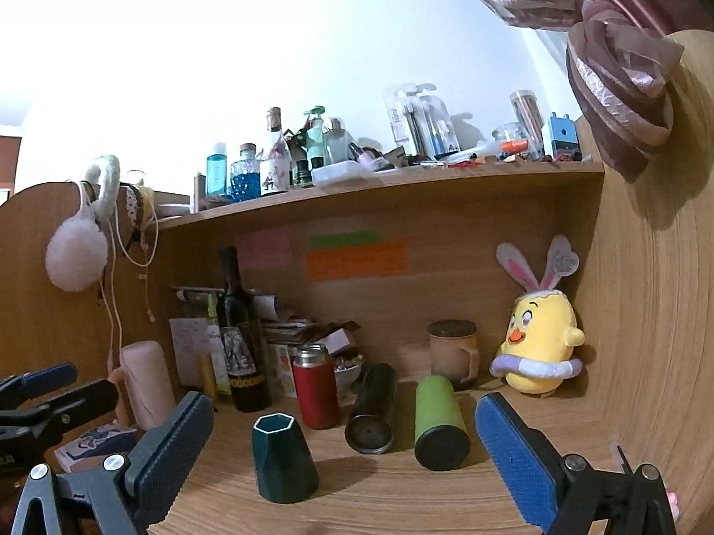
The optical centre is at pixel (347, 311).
where is the plush chick relative to the camera? answer as x, y, z in cm, using x right, y down, z forward.
31.8, 4.1, 41.6
What is the camera-relative position of the red flask, in cm, with the axes x right, y down, z forward?
-4.2, 8.8, 44.6
What is the camera-relative position of the dark teal faceted cup, in cm, with the axes x right, y down, z forward?
-6.3, 15.9, 29.5
